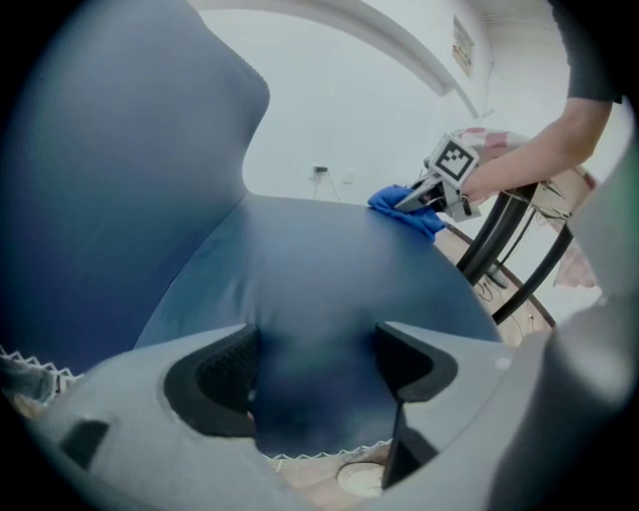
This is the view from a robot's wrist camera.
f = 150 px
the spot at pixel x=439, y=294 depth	14.9 cm
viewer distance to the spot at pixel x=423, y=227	27.8 cm
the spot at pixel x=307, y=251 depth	18.3 cm
